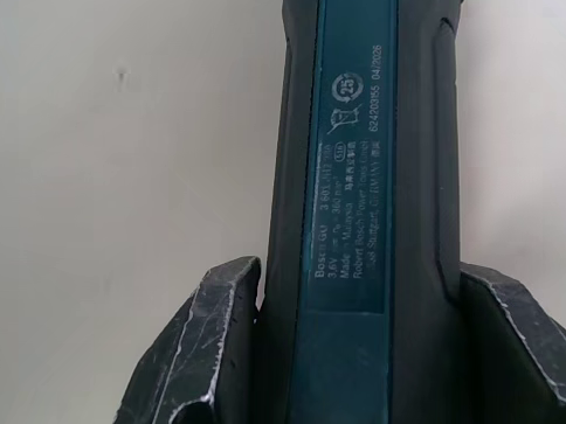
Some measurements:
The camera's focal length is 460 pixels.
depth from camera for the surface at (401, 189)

about 3.0 inches

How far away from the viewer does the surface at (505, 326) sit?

about 2.6 inches

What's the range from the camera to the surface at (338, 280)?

about 2.9 inches

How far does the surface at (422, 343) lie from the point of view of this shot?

about 2.8 inches

